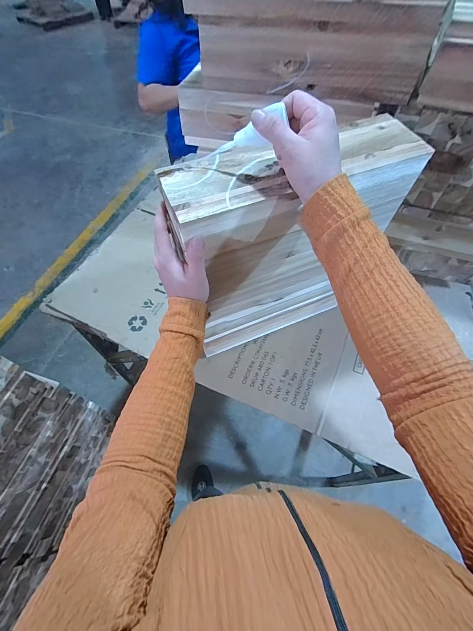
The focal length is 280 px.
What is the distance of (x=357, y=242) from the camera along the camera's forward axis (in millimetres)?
279

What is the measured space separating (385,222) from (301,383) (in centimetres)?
35.3

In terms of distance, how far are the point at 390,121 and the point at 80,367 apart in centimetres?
166.9

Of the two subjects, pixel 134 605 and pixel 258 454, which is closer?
pixel 134 605

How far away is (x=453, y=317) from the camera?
2.306 ft

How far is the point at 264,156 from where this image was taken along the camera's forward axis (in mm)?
360

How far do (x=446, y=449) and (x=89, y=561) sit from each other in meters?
0.284

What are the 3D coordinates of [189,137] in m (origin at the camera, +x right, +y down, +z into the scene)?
(-0.097, -0.367, 0.584)

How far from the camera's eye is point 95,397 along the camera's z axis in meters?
1.456

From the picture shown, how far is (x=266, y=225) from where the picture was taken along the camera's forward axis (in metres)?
0.359

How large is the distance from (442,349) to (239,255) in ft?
0.827

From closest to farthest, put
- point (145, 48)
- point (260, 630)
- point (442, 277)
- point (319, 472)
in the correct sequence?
point (260, 630) < point (442, 277) < point (145, 48) < point (319, 472)

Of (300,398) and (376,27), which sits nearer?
(376,27)

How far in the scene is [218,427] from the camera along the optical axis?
1.338 metres

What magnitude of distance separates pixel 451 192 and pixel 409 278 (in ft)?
1.419

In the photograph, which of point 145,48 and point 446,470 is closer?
point 446,470

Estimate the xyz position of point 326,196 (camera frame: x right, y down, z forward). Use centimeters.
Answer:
(8.9, -11.8, 27.9)

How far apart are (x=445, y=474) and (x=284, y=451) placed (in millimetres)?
1164

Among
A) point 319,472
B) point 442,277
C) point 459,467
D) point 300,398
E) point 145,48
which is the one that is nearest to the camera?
point 459,467

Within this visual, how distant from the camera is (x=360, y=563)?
8.09 inches

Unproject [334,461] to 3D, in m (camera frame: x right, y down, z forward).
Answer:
(0.432, 0.646, 1.245)

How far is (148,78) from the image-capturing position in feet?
3.196

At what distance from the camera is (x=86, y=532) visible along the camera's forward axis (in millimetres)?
230
